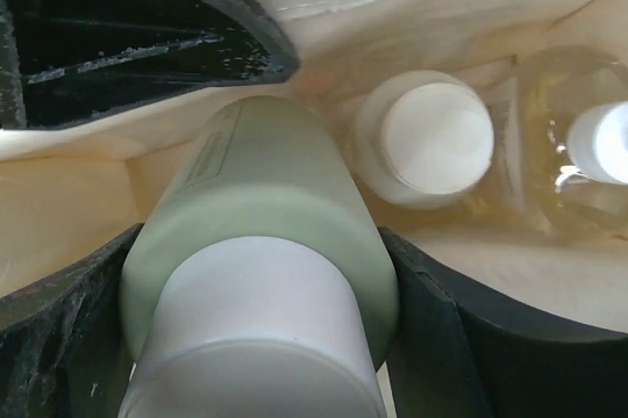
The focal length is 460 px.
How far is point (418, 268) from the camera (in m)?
0.099
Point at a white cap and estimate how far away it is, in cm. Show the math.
Position in the image: (607, 137)
Edge pixels: (607, 105), (607, 182)
Apparent size = 182 − 105 = 77 px
Actual size ≈ 2.8 cm
Distance = focal length × actual size / apparent size = 460 × 2.8 / 77 = 16.7 cm
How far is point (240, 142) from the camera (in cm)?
13.1
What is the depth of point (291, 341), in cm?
7.2
